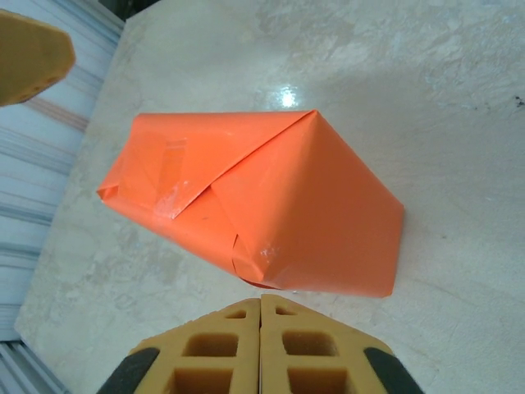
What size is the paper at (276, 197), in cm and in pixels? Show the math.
Real size ~ 21.1 cm
Opposite edges: (101, 183), (403, 208)
Size in the image = sqrt((403 - 101)**2 + (208 - 183)**2) = 303 px
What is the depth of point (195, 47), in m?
0.520
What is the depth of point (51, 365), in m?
0.490
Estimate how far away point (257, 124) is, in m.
0.151
